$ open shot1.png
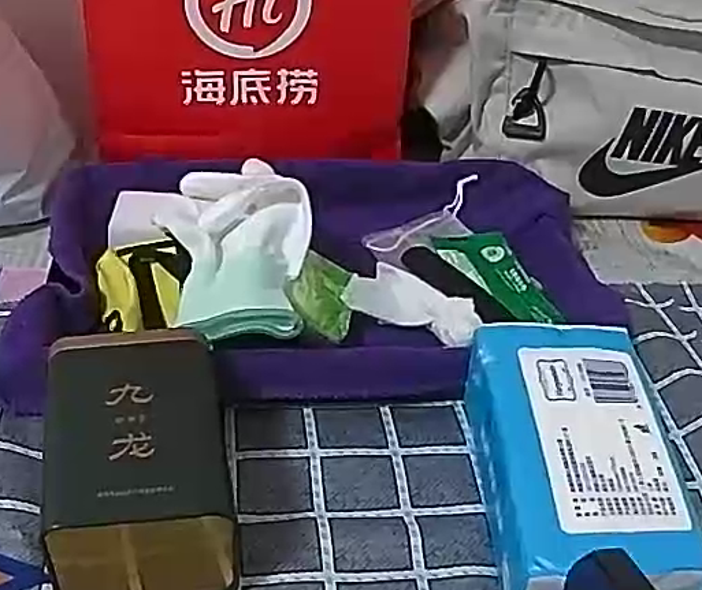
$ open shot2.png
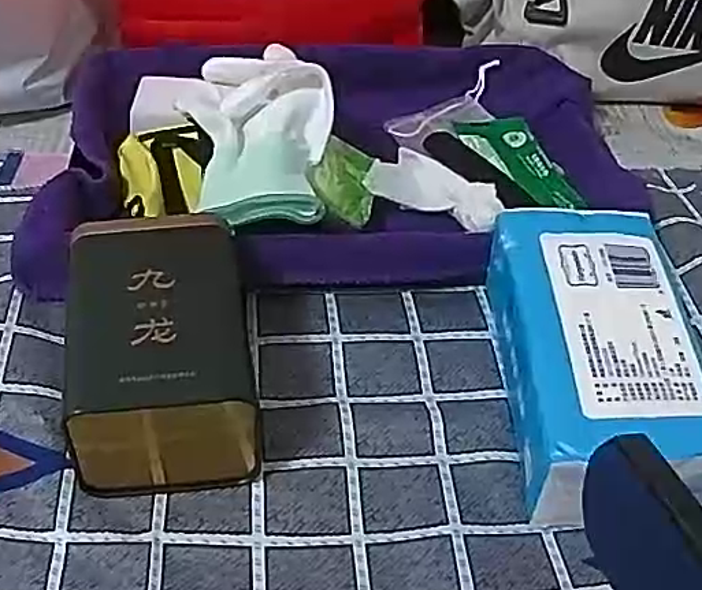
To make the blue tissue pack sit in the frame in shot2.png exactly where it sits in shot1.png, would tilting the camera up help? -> Yes.
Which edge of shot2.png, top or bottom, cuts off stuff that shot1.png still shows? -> Top.
